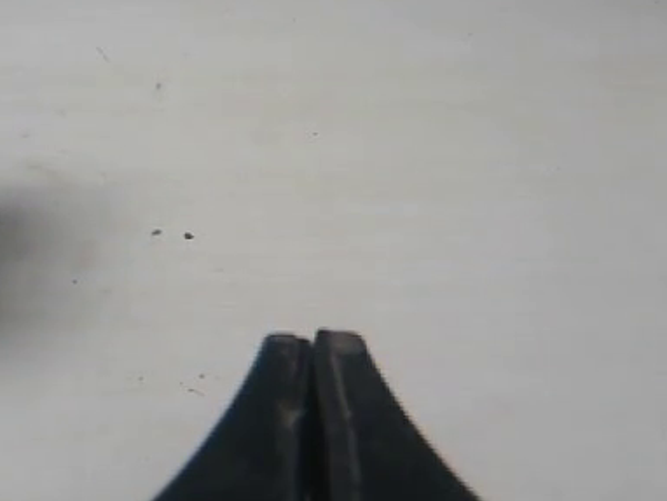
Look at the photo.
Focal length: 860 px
Input: Taking depth into account, what's the distance between pixel <659, 365> and pixel <213, 119>? No need to be exact.
Output: About 27 cm.
Input: Which is nearer in depth, pixel <213, 119> or pixel <63, 346>?
Output: Pixel <63, 346>.
Input: How far is pixel <400, 0> from me, looking through this camera? No need to be exact.
Output: About 61 cm.
Input: Say the depth of pixel <659, 365>. No need to be exact.
Output: About 36 cm.
Input: Estimate the distance between the camera and pixel <564, 226>. No need to be exact.
Output: About 42 cm.
